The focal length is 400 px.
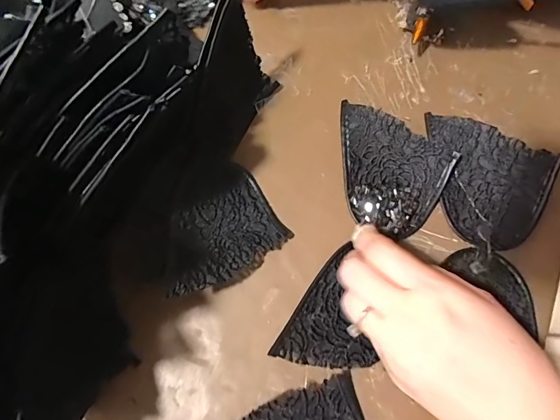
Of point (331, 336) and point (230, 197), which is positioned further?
point (230, 197)

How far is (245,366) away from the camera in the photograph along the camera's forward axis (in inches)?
11.60

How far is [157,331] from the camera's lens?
0.31 metres

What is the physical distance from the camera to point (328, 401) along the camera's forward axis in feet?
0.92

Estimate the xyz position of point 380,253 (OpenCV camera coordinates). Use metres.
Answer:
(0.062, 0.026, 0.244)

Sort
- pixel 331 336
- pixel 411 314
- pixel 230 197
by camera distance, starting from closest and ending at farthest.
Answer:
pixel 411 314 < pixel 331 336 < pixel 230 197

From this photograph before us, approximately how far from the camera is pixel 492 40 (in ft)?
1.18

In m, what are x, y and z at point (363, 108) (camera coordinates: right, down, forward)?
(0.069, -0.085, 0.322)

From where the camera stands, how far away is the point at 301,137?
345mm

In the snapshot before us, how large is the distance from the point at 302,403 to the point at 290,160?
0.18m

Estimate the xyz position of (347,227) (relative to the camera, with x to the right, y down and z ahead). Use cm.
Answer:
(5.4, 1.3, 31.8)

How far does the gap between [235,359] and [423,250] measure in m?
0.16

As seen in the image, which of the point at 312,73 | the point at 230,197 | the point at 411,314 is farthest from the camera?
the point at 312,73

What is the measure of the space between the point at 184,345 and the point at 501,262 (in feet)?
0.80

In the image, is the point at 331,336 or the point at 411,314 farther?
the point at 331,336

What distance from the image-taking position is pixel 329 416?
0.915 feet

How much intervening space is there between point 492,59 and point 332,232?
22.3cm

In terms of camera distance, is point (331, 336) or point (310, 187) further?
point (310, 187)

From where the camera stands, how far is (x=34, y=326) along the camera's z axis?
0.850 ft

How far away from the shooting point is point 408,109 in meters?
0.34

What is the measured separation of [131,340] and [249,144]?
176 mm

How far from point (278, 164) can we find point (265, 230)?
0.199 feet

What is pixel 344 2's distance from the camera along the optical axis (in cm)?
38.1
